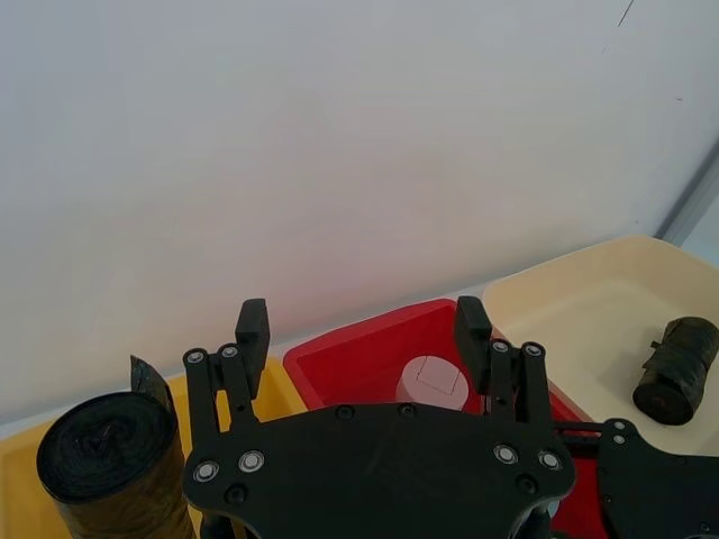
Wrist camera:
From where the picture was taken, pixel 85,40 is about 23.7 cm away.
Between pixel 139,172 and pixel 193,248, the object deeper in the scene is pixel 193,248.
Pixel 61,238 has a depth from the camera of 29.1 cm.
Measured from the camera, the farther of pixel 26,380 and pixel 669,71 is pixel 669,71.
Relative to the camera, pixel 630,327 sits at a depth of 54.7 cm.
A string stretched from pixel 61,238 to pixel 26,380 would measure 13.2 cm.
